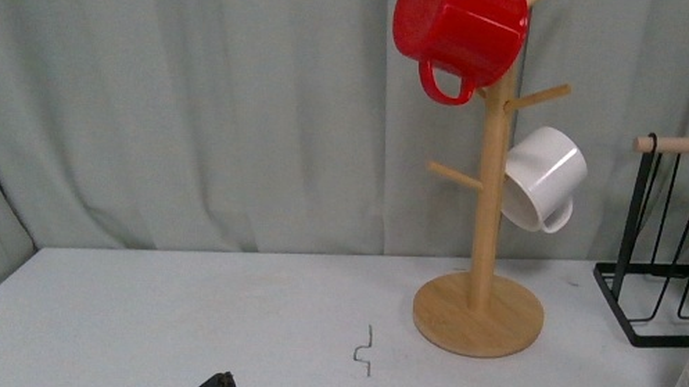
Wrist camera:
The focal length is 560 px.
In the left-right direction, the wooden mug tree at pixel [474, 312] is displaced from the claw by 60 mm to the right.
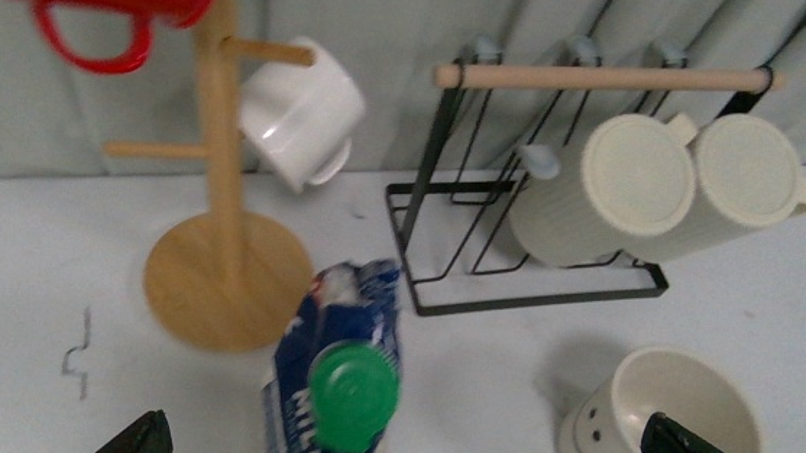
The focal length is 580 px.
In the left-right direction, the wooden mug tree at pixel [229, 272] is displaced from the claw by 89 mm to the left.
